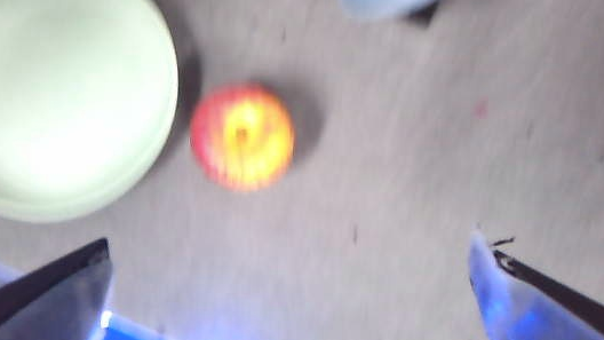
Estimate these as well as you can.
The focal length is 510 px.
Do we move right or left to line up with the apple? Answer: Left.
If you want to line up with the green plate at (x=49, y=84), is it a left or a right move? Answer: Left.
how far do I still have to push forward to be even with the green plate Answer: 28.6 centimeters.
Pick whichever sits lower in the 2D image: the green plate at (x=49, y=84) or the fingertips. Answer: The fingertips.
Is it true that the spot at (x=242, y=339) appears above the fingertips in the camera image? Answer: No.
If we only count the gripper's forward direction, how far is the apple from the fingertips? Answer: 20.2 centimeters.
